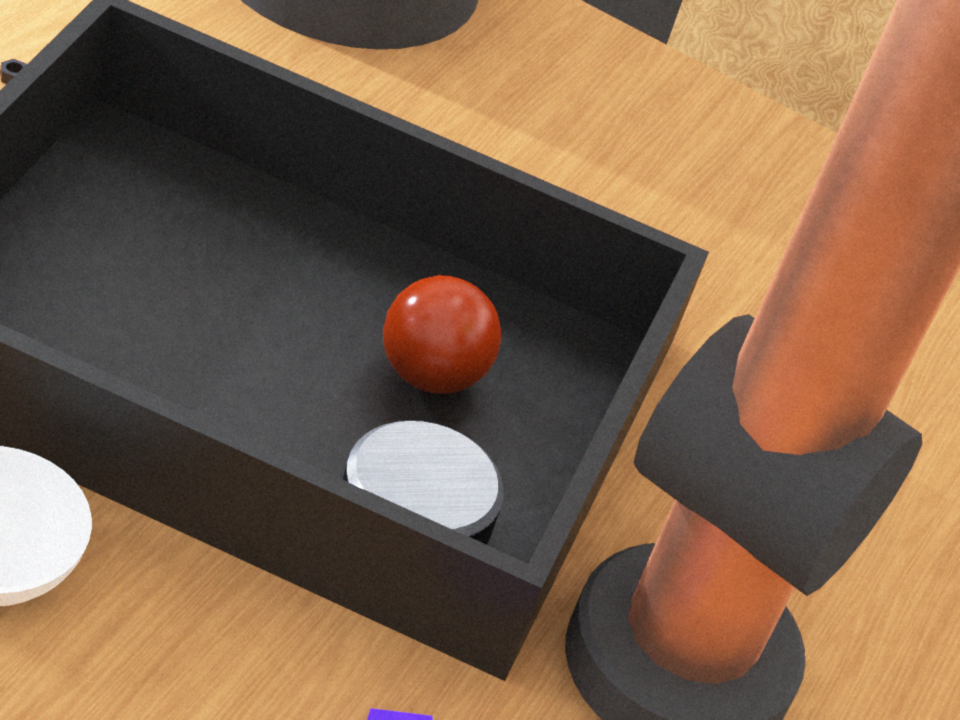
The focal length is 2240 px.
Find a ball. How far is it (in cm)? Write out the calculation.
Position in the image: (442, 334)
Endpoints: (383, 335), (500, 335)
Apparent span = 500 - 383 = 117 px
Actual span ≈ 6.5 cm
Distance = focal length × actual span / apparent span = 2240 × 6.5 / 117 = 124.4 cm
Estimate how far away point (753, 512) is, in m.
1.02
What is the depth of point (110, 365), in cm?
123.3
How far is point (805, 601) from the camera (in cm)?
123.3
